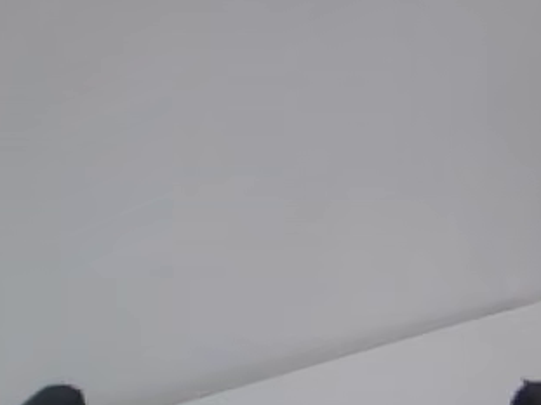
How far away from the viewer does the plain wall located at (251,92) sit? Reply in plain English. 0.639 meters or so.
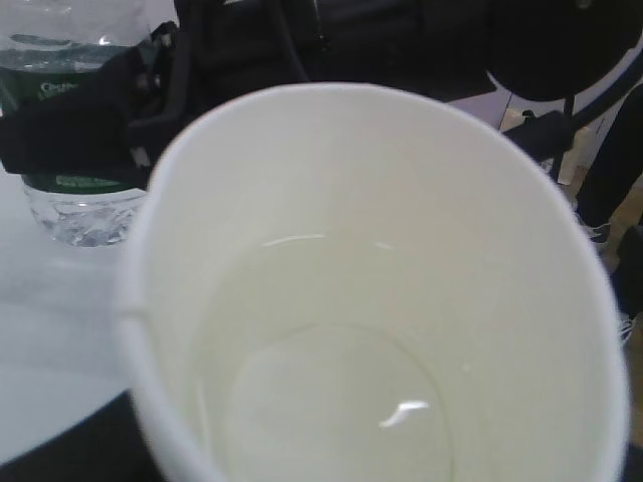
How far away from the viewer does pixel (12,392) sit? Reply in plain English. 0.211 meters or so.
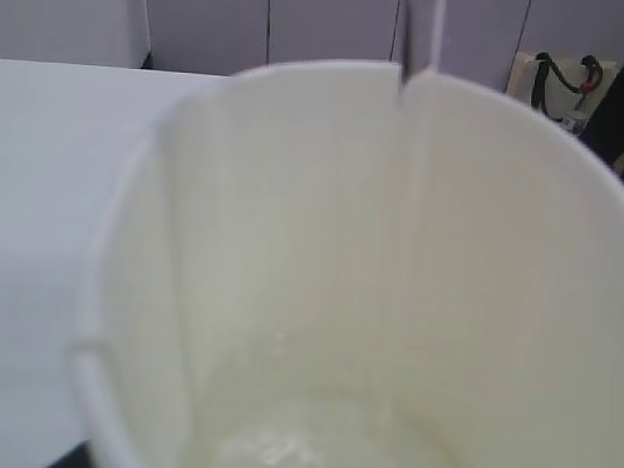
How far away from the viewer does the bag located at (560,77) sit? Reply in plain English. 2.389 meters or so.
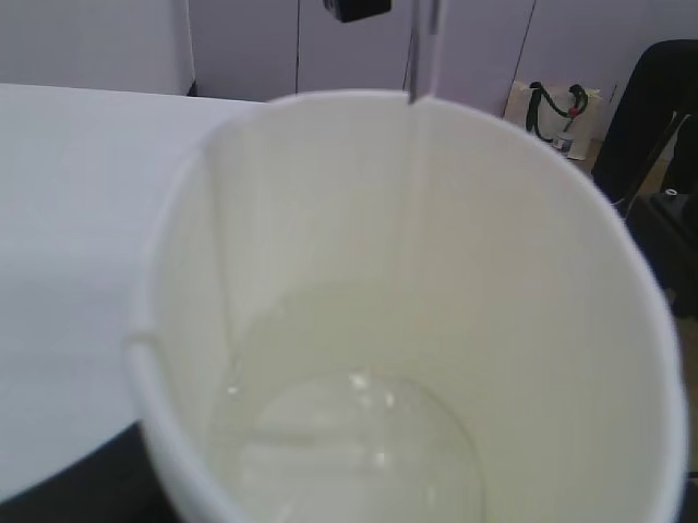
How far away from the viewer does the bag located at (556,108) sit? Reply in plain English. 2.424 meters or so.
